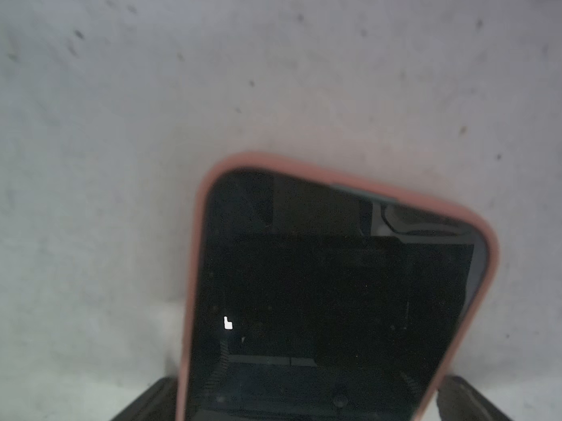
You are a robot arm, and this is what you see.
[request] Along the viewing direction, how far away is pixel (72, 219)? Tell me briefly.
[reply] Approximately 0.077 meters.
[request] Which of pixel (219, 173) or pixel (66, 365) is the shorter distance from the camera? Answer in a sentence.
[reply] Pixel (219, 173) is nearer.
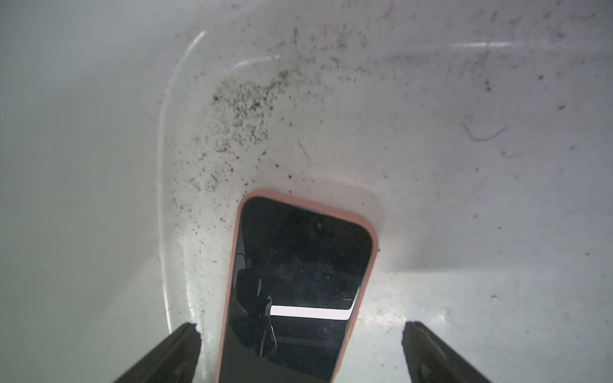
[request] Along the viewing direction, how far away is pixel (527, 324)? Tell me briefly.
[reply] Approximately 0.107 meters.
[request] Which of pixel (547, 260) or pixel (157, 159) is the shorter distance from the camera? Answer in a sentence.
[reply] Pixel (547, 260) is nearer.
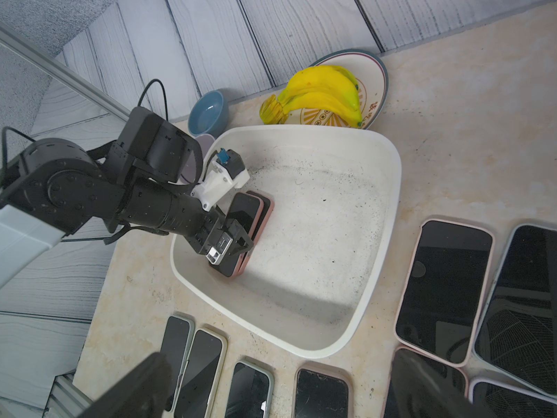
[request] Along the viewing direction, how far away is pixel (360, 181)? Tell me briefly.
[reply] Approximately 0.366 meters.
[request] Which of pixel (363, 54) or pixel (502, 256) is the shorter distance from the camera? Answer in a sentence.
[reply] Pixel (502, 256) is nearer.
